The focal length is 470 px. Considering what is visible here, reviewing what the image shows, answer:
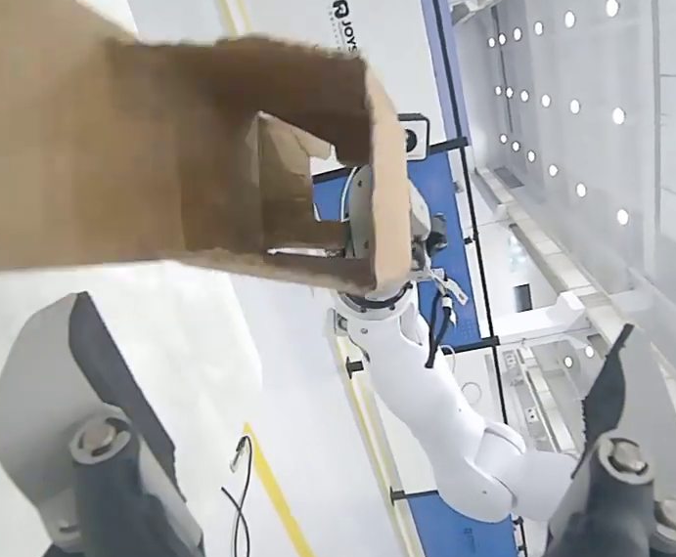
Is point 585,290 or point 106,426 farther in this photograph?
point 585,290

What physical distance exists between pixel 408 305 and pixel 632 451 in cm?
34.3

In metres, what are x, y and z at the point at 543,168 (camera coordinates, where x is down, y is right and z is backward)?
(-1.886, 3.500, -7.828)

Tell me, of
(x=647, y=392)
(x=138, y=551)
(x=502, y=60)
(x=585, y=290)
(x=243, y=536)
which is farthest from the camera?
(x=502, y=60)

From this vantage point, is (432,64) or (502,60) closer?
(432,64)

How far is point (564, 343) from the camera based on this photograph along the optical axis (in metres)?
6.743

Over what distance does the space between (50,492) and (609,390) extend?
111 millimetres

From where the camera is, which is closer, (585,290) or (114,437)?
(114,437)

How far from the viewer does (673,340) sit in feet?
18.236

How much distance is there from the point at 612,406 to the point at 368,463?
3884 millimetres

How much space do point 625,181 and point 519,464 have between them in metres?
6.745

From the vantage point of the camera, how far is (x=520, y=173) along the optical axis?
27.043ft

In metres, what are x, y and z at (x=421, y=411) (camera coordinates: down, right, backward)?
(0.138, 0.086, -0.474)

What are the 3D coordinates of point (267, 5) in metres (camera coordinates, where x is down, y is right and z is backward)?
(-1.602, -0.412, -2.827)

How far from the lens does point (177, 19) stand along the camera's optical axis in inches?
83.49

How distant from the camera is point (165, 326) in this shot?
0.483m

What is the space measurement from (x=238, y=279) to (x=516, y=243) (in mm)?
6222

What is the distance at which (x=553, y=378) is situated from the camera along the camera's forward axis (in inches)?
258.58

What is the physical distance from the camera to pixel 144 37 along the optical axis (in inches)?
71.40

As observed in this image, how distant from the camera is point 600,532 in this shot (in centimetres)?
6.5

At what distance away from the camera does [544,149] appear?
25.084 feet

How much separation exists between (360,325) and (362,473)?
334.9 centimetres

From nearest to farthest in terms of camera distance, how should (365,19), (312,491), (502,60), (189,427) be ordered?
(189,427), (312,491), (365,19), (502,60)
